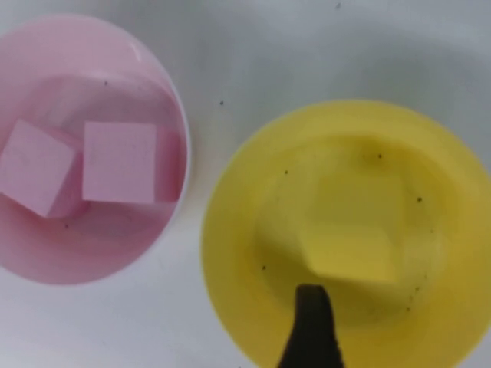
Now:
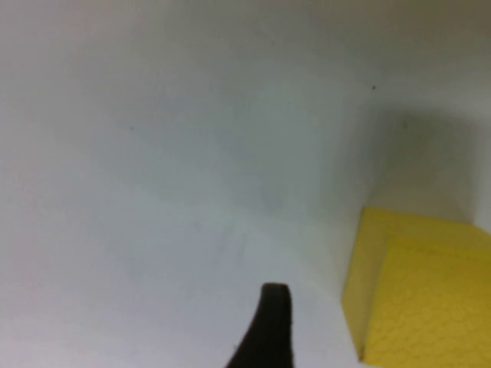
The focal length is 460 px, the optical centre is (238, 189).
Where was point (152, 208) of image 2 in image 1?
out of view
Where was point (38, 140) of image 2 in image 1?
[24, 329]
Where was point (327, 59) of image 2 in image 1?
[202, 335]
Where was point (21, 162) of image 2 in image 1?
[10, 338]
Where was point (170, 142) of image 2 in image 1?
[99, 354]
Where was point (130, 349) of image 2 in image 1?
out of view
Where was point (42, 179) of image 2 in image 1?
[19, 352]
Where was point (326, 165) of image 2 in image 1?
out of view
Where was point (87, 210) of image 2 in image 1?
out of view
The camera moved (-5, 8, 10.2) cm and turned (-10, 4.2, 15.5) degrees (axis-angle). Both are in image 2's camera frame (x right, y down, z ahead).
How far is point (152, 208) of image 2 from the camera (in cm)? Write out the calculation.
Same point in image 1: out of view, so can't triangulate
Depth by eye ~ 16.1 cm
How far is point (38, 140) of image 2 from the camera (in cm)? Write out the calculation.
Same point in image 1: (24, 329)
Lens distortion: small
Corrected for the turn = (24, 329) rotated by (10, -4.2, -15.5) degrees = (28, 304)
Disparity in y = 304 - 140 = 164 px
Pixels from centre = 304 - 189 = 115 px
Depth = (focal length * move down - pixels from centre * move ahead) / disparity = (460 * 8 - 115 * 10.2) / 164 = (3680 - 1173) / 164 = 2507 / 164 = 15.3 cm
